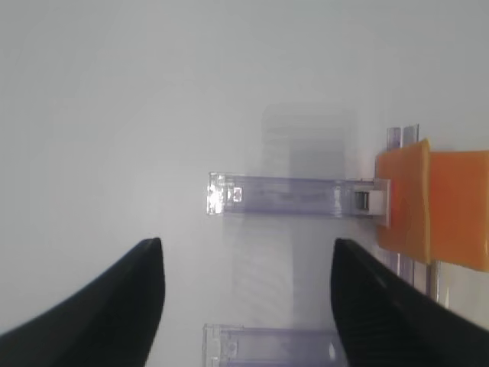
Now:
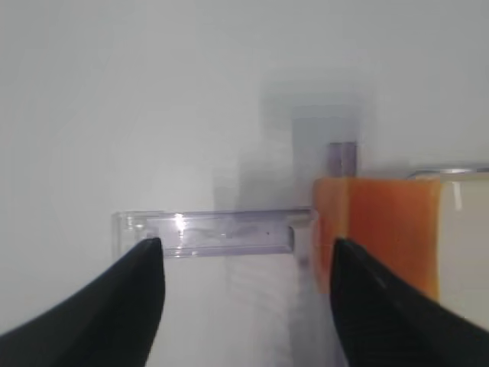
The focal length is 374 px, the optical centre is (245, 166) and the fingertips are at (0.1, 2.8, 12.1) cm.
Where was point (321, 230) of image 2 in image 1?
[392, 194]
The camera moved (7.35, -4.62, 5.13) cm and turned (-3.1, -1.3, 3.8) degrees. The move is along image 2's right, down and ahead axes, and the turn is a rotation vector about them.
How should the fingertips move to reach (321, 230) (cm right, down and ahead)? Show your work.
In image 1: (392, 194)
Lens distortion: small
Without the rotation = (392, 194) rotated by (3.1, 1.3, -3.8) degrees = (402, 164)
Disparity in x = 402 - 321 = 81 px
Pixels from centre = 402 - 245 = 157 px
Depth = (focal length * move right - pixels from centre * move ahead) / disparity = (374 * 7.35 - 157 * 5.13) / 81 = (2748.9 - 805.41) / 81 = 1943.49 / 81 = 24.0 cm
Right of the camera = (x - centre x) * depth / focal length = (321 - 245) * 24.0 / 374 = 4.9 cm
Down from the camera = (y - centre y) * depth / focal length = (230 - 166) * 24.0 / 374 = 4.1 cm
From the fingertips = (right, down, depth) - fingertips = (4.9, 4.1, 24.0) - (0.1, 2.8, 12.1) = (4.8, 1.3, 11.9) cm
Would closing now pinch that exact spot? no
